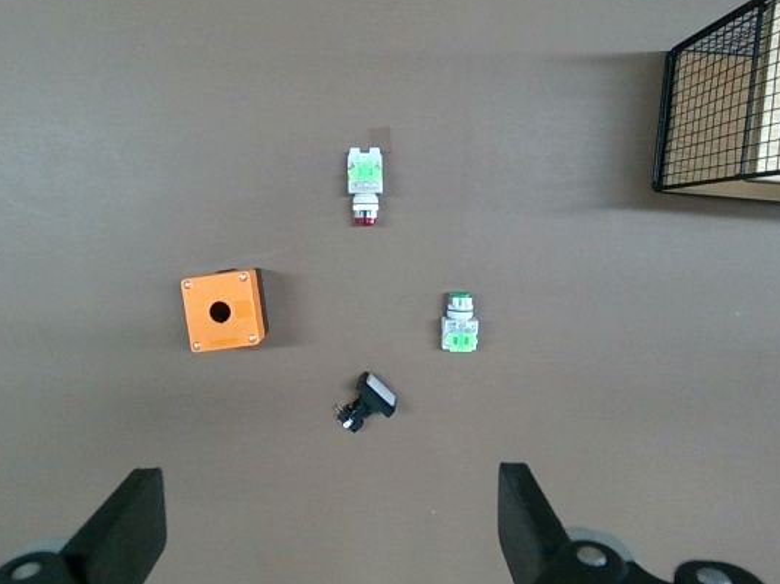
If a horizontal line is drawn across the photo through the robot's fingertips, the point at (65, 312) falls above it.
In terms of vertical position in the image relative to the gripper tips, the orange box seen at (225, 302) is further up.
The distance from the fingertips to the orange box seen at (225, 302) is 437 millimeters.
